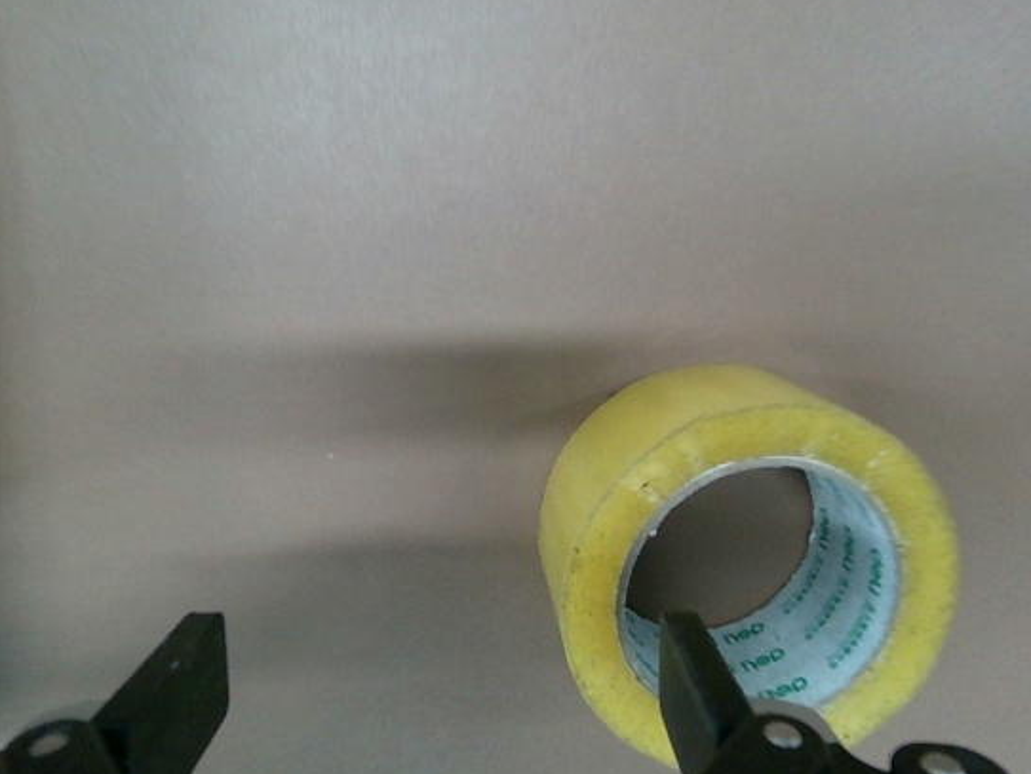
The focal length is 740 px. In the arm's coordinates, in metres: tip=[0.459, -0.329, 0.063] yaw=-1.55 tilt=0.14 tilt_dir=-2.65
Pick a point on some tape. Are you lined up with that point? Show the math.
Tape: pixel (847, 641)
Where the gripper would land: (443, 502)
Offset right in the image ≈ 0.114 m
Offset up in the image ≈ -0.033 m
Image right, in the arm's axes = (cos(yaw), sin(yaw)) = (cos(-1.55), sin(-1.55)) = (0.021, -1.000)
Image up, in the arm's axes = (-sin(yaw), cos(yaw)) = (1.000, 0.021)
Move = offset right × image right + offset up × image up = 0.114 × (0.021, -1.000) + (-0.033) × (1.000, 0.021) = (-0.031, -0.115) m
New position = tip + move = (0.459, -0.329) + (-0.031, -0.115) = (0.428, -0.444) m
Length of the move = √((-0.031)² + (-0.115)²) = 0.119 m
Lined up (within 0.02 m)? 0.119 ≥ 0.02, so no
